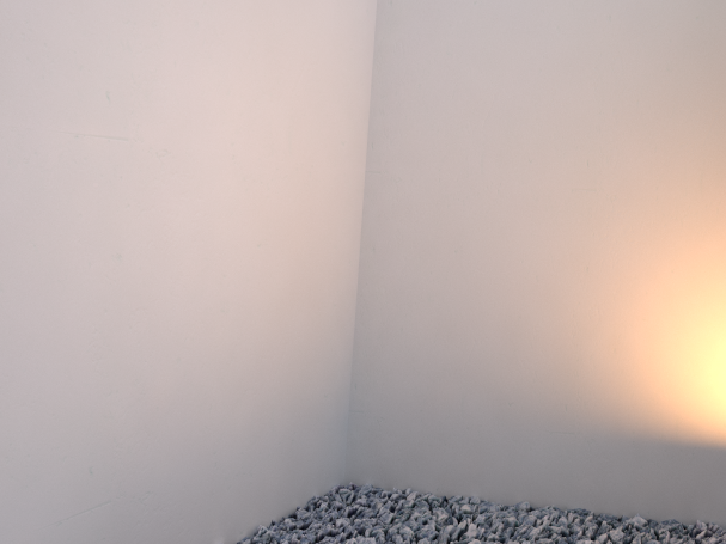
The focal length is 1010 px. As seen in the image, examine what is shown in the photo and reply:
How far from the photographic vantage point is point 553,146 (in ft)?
11.7

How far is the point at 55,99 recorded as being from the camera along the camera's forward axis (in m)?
2.53

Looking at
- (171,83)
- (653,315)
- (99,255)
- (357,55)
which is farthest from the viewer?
(357,55)

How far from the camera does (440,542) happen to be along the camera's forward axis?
3.29 meters

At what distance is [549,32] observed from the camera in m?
3.57

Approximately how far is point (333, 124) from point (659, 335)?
132 cm

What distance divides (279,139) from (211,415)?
842 millimetres

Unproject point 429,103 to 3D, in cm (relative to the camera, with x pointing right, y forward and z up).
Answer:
(22, 376, 60)

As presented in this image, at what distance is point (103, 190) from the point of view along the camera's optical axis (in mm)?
2686

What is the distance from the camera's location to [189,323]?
3.02 meters

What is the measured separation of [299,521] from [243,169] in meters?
1.16

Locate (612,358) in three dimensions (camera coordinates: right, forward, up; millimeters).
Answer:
(848, 3514, -302)

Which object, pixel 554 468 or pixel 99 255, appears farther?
pixel 554 468

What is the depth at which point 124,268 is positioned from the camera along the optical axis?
109 inches

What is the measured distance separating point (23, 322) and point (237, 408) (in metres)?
0.88

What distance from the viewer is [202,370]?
3098mm

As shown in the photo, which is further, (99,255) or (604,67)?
(604,67)

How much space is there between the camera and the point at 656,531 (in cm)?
335

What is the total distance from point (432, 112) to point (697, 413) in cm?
144

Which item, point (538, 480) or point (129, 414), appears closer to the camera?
point (129, 414)

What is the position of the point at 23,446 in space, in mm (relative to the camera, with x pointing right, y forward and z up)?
(-681, 2537, -381)

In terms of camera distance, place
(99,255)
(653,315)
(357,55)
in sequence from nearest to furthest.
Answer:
(99,255) → (653,315) → (357,55)

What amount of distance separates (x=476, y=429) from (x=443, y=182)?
2.97 feet
